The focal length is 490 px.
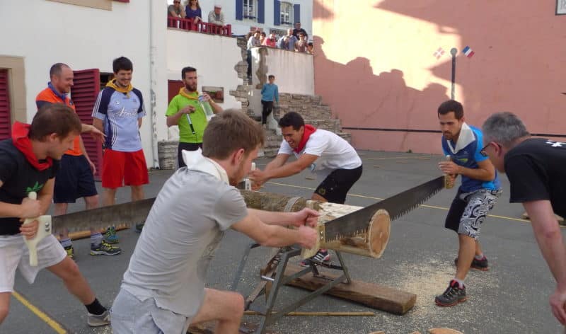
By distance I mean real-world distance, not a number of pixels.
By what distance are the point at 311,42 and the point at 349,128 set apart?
210 inches

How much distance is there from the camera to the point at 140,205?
3.71 meters

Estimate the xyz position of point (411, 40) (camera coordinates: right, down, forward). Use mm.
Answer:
(4413, -4340, 16750)

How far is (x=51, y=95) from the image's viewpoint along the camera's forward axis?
495 centimetres

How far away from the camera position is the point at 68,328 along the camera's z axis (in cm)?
357

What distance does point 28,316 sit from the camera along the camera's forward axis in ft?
12.4

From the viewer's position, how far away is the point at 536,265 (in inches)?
199

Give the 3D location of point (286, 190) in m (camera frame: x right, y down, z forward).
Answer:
(0.07, 0.45, 9.23)

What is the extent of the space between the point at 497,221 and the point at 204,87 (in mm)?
9028

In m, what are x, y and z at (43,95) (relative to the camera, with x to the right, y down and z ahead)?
(-2.40, -0.71, 4.89)

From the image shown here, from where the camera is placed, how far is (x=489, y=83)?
15203mm

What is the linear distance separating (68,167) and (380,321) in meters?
3.40

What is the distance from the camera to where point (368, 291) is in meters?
4.06

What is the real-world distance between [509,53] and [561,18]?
1606 mm

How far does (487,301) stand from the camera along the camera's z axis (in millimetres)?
4148

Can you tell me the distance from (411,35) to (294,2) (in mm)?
18334

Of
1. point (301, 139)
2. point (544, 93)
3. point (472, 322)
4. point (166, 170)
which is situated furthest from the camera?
point (544, 93)

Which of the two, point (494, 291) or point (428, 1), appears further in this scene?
point (428, 1)

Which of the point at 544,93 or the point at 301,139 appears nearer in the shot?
the point at 301,139

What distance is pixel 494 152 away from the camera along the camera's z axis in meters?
2.71

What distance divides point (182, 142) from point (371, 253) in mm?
3416

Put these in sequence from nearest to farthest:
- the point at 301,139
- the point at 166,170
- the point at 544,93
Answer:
1. the point at 301,139
2. the point at 166,170
3. the point at 544,93

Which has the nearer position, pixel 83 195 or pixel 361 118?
pixel 83 195
